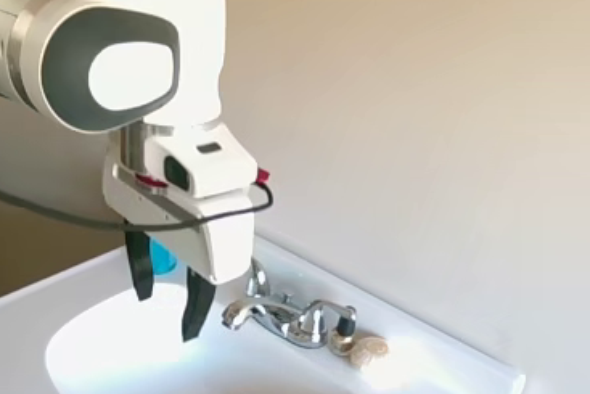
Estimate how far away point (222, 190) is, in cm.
49.3
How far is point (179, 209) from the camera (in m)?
0.543
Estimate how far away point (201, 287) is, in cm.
57.1
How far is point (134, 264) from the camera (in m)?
0.658
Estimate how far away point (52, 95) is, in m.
0.416
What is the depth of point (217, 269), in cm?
51.5
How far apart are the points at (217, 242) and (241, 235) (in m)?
0.025
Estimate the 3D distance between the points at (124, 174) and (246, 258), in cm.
16.2
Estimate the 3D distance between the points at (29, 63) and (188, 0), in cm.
12.5
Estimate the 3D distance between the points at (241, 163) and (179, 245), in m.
0.096
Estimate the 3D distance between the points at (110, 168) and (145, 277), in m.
0.119
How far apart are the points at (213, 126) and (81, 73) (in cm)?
14.1
